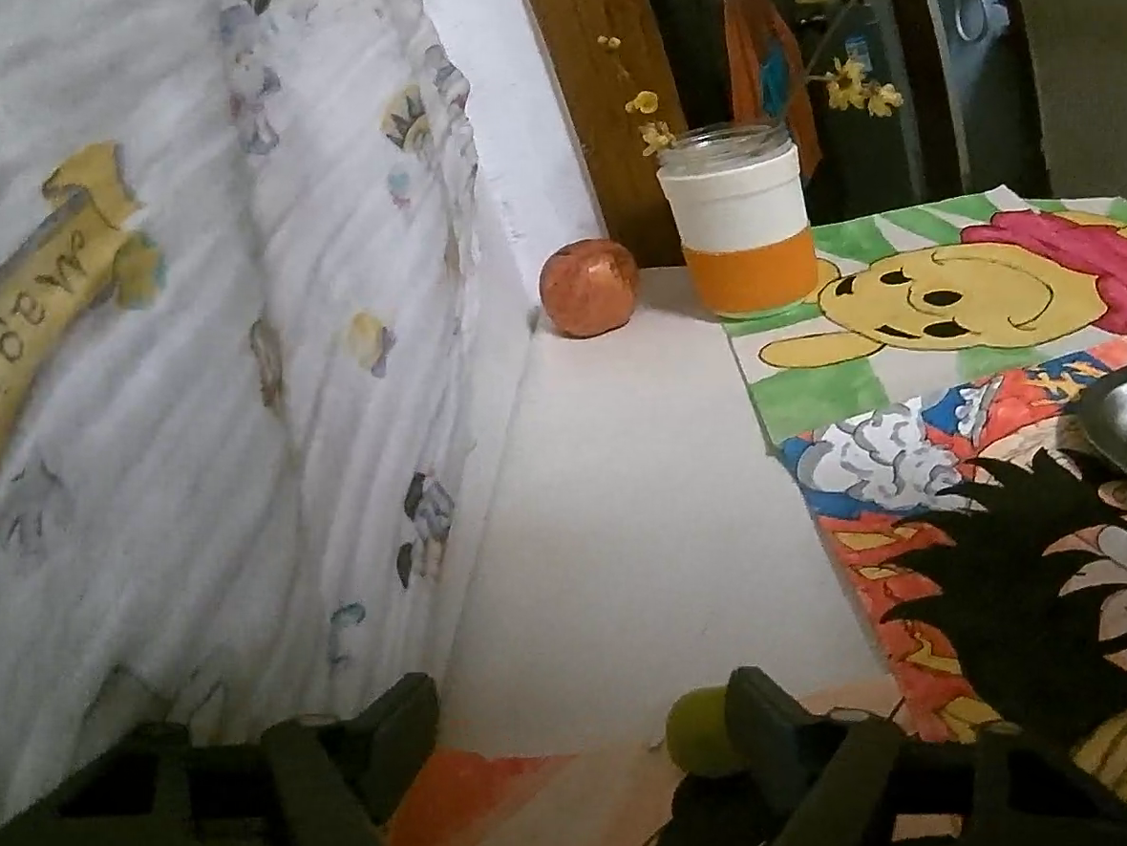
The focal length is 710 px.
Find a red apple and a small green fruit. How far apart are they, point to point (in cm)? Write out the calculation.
Red apple: at (587, 289), depth ≈ 41.9 cm
Small green fruit: at (702, 730), depth ≈ 16.4 cm
Difference in the image plane ≈ 19.1 cm
Depth difference = 41.9 - 16.4 = 25.5 cm
Straight-line distance = √(difference in the image plane² + depth difference²) = √(19.1² + 25.5²) = 31.9 cm
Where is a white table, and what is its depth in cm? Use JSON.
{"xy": [649, 523], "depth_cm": 27.2}
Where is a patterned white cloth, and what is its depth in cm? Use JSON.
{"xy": [95, 284], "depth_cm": 7.8}
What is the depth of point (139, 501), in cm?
8.3
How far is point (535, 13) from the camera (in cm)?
38.6
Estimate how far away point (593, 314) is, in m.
0.430
